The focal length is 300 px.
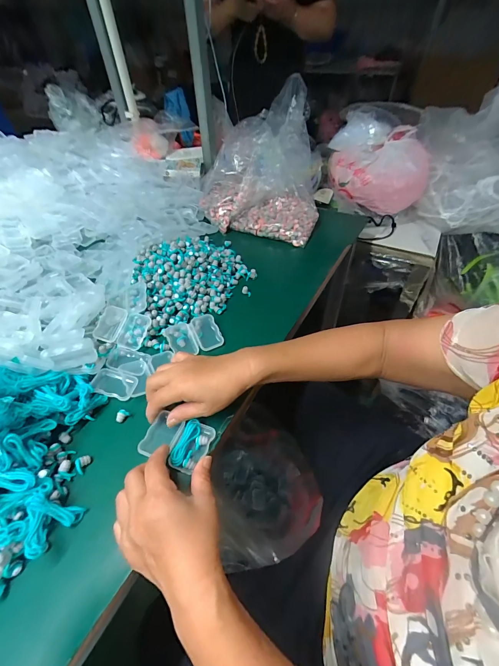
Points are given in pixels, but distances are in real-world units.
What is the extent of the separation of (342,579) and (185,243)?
53.3 cm

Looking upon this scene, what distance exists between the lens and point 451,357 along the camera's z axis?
0.284 meters

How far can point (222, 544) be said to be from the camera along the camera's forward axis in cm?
71.9

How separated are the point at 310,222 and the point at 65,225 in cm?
53.0

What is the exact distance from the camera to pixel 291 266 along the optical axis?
61.6cm

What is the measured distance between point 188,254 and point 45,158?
47.9 centimetres

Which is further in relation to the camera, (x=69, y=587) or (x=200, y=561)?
(x=69, y=587)

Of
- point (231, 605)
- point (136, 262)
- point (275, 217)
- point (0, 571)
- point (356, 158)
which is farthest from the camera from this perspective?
point (356, 158)

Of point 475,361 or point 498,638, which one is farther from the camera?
point 475,361

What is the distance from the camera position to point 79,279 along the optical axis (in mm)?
557

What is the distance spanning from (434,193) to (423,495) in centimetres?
83.6

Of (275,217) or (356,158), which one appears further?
(356,158)

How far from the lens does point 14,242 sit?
0.599m

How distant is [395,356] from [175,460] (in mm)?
276

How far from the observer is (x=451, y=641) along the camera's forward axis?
182mm

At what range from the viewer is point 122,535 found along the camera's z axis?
266mm

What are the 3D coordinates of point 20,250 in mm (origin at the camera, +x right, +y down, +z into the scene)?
(-462, -166, 602)

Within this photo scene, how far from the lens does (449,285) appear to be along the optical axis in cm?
88.6

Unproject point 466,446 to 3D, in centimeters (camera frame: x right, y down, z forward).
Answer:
(18.3, 9.5, 25.0)

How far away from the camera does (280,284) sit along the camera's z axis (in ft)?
1.879

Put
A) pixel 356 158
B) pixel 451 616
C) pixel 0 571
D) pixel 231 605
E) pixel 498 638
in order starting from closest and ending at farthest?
pixel 498 638 < pixel 451 616 < pixel 231 605 < pixel 0 571 < pixel 356 158

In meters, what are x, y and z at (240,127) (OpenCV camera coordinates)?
(-0.021, -0.507, 0.735)

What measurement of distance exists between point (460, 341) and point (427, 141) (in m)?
0.766
